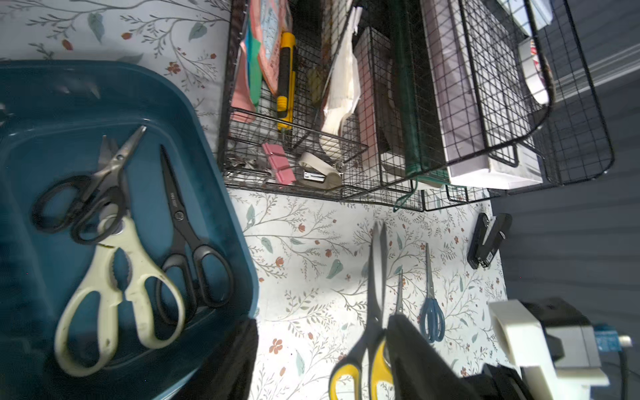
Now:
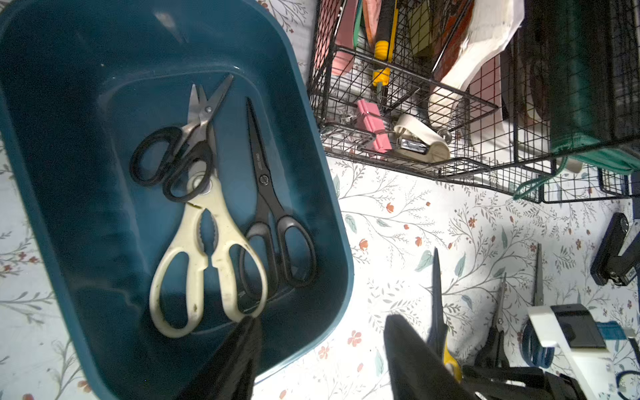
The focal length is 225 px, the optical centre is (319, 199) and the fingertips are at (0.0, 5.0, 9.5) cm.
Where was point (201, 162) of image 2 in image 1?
[112, 205]
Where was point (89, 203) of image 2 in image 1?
out of view
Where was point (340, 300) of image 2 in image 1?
[247, 314]
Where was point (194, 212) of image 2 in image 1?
[106, 252]
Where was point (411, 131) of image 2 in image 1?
[310, 165]
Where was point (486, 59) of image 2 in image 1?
[344, 117]
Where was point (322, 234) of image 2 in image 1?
[234, 257]
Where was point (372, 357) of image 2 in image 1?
[294, 359]
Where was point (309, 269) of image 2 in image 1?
[227, 289]
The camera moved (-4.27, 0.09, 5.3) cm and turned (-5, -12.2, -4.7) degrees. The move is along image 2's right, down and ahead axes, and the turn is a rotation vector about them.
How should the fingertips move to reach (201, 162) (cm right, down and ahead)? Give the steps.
In image 1: (112, 205)
Lens distortion: small
Without the rotation = (112, 205) rotated by (5, 12.2, 4.7) degrees = (187, 173)
Shift in x = 187 − 201 = -14 px
Pixels from centre = 187 − 319 = -132 px
Depth = (focal length × move right − pixels from centre × move ahead) / shift = (225 × (-4.27) − (-132) × 5.3) / (-14) = (-960.75 − (-699.6)) / (-14) = -261.15 / (-14) = 18.7 cm
Right of the camera ≈ -9.9 cm
Down from the camera ≈ -2.9 cm
From the fingertips = (right, down, depth) − fingertips = (-9.9, -2.9, 18.7) − (0.0, 5.0, 9.5) = (-9.9, -7.9, 9.2) cm
Would the fingertips close on that exact spot? no
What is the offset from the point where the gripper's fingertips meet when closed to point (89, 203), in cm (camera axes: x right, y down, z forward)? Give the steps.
In image 1: out of view, so can't triangulate
Depth by eye ≈ 14.8 cm
Right of the camera ≈ -15.3 cm
Down from the camera ≈ 0.3 cm
From the fingertips = (right, down, depth) − fingertips = (-15.3, 0.3, 14.8) − (0.0, 5.0, 9.5) = (-15.3, -4.7, 5.3) cm
Would the fingertips close on that exact spot? no
